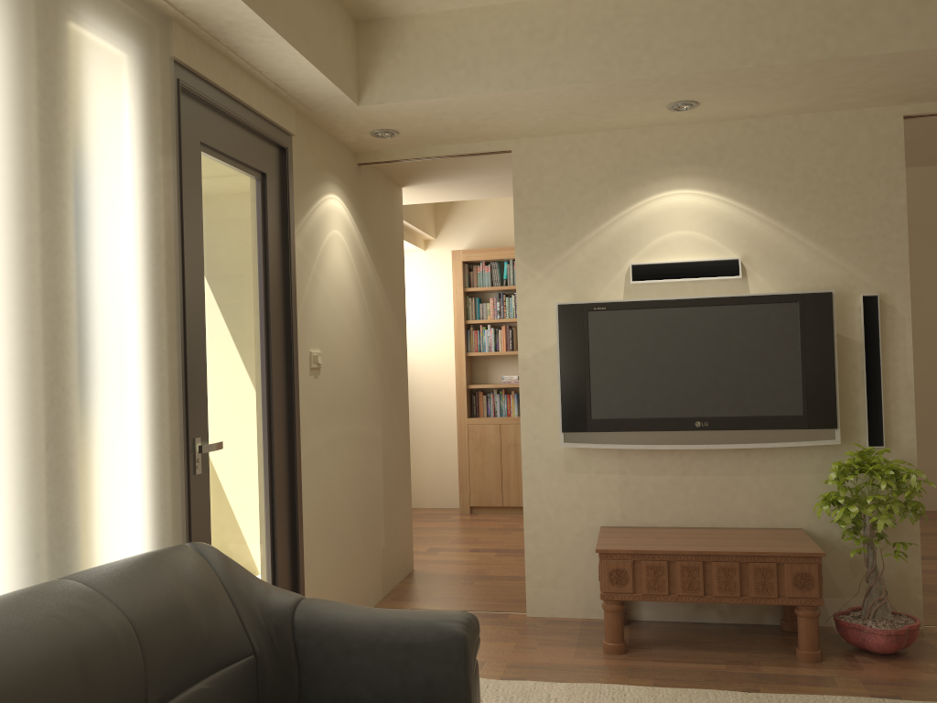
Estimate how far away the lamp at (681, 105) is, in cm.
393.7
